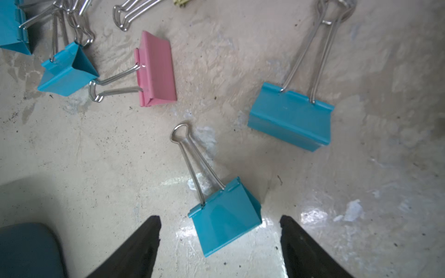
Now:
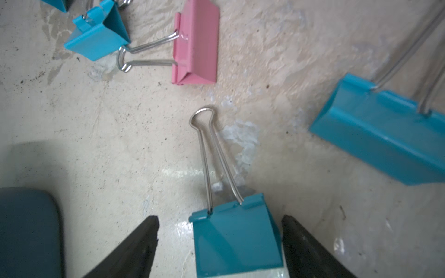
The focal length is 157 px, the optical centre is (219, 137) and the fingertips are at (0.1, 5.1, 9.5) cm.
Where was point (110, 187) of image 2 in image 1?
[102, 204]
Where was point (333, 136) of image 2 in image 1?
[261, 128]
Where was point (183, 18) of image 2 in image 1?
[141, 52]
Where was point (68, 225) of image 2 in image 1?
[67, 248]
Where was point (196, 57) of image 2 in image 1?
[156, 85]
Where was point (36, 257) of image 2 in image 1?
out of view
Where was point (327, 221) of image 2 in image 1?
[271, 188]
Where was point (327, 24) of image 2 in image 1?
[248, 47]
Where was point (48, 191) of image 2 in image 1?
[41, 222]
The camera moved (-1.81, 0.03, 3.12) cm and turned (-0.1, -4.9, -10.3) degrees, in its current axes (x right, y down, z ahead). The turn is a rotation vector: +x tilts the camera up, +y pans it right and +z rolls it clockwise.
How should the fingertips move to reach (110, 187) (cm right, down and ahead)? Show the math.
Match in image 1: (102, 204)
Lens distortion: small
Corrected for the turn = (102, 204) rotated by (0.1, 4.9, 10.3) degrees = (112, 180)
Shift in y = 180 − 187 = -7 px, too small to triangulate
Estimated depth ≈ 15.1 cm
Right of the camera ≈ -10.6 cm
Down from the camera ≈ 4.5 cm
Offset = (right, down, depth) − fingertips = (-10.6, 4.5, 15.1) − (0.1, 5.1, 9.5) = (-10.7, -0.6, 5.6) cm
Would closing now pinch that exact spot? no
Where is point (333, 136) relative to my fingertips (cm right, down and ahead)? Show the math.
Match in image 1: (261, 128)
Lens distortion: small
Corrected for the turn = (261, 128) rotated by (0.1, 4.9, 10.3) degrees = (277, 137)
Shift in x = 277 − 333 = -56 px
Pixels from centre = 277 − 219 = 58 px
Depth = (focal length × move right − pixels from centre × move ahead) / shift = (157 × (-1.81) − 58 × 3.12) / (-56) = (-284.17 − 180.96) / (-56) = -465.13 / (-56) = 8.3 cm
Right of the camera = (x − centre x) × depth / focal length = (333 − 219) × 8.3 / 157 = 6.0 cm
Down from the camera = (y − centre y) × depth / focal length = (136 − 137) × 8.3 / 157 = -0.1 cm
Offset = (right, down, depth) − fingertips = (6.0, -0.1, 8.3) − (0.1, 5.1, 9.5) = (5.9, -5.2, -1.2) cm
Would closing now pinch that exact spot? no
